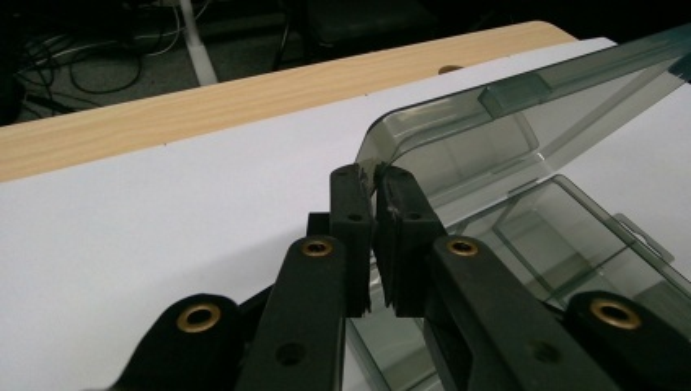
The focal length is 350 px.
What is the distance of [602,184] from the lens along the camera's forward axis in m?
0.318

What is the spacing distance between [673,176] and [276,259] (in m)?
0.379

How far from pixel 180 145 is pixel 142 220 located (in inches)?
3.12

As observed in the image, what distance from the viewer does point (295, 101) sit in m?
0.388

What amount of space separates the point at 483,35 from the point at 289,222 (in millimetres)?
444

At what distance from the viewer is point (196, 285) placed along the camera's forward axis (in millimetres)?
230

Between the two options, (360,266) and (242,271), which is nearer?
(360,266)

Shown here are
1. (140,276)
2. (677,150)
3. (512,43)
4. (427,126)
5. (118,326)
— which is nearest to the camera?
(427,126)

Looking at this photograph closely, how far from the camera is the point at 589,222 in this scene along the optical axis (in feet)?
0.826

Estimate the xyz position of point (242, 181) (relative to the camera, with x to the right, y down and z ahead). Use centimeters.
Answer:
(-8.3, -1.1, 28.7)

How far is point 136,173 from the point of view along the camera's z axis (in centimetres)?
28.3

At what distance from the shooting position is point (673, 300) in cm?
22.1

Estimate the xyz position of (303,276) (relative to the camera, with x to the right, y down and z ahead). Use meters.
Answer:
(-0.007, 0.015, 0.065)

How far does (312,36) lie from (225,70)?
67.7 cm

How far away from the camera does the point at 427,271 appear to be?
0.258 ft

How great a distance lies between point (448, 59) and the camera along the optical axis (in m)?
0.473

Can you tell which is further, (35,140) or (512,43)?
(512,43)
